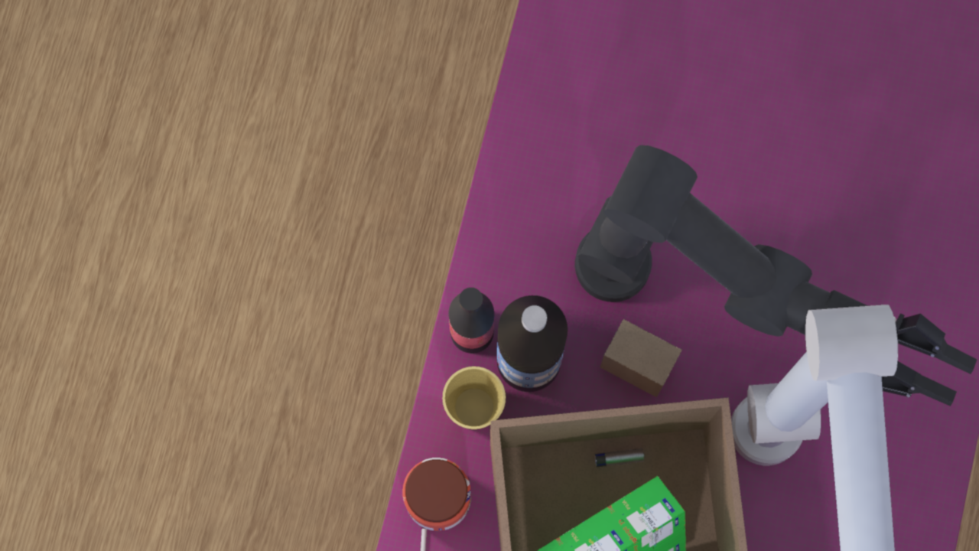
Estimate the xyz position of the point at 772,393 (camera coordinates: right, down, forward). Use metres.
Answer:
(0.349, 0.146, 2.465)

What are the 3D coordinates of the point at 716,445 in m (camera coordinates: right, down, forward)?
(0.295, 0.220, 2.600)

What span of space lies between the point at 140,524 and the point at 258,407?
285 millimetres

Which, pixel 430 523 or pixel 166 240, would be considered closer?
pixel 430 523

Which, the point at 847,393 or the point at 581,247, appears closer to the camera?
the point at 847,393

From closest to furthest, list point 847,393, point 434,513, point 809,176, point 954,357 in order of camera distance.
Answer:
1. point 847,393
2. point 954,357
3. point 434,513
4. point 809,176

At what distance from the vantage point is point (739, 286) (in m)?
2.434

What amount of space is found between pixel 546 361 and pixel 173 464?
1.176 meters

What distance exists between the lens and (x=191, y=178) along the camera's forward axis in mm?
3591

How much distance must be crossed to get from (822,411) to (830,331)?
700 mm

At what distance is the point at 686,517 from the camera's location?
269.7 cm

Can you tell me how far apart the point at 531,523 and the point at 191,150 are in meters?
1.219

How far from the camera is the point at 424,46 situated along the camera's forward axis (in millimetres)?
3644

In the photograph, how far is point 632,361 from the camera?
264.3cm

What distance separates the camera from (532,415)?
2.729 meters

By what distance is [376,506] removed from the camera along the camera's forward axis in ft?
11.383

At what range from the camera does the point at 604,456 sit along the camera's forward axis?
2.696 meters
